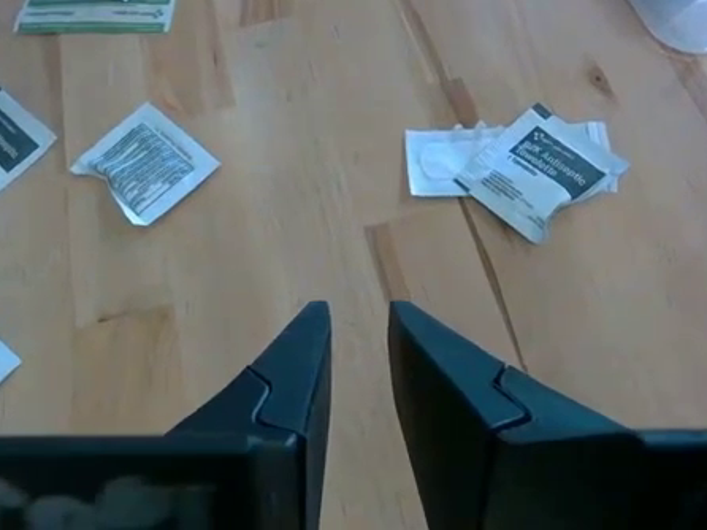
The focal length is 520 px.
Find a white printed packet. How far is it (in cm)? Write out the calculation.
Pixel: (149, 159)
Edge pixels: (114, 197), (181, 129)
Size in the image = √((181 - 114)² + (197 - 129)²) = 95 px
True size ≈ 4.5 cm
Depth = focal length × true size / size in the image = 520 × 4.5 / 95 = 24.6 cm
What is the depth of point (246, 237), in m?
0.228
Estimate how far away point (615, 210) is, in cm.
21.8
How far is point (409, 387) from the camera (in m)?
0.091
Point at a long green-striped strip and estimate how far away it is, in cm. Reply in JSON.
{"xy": [72, 27], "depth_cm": 28.1}
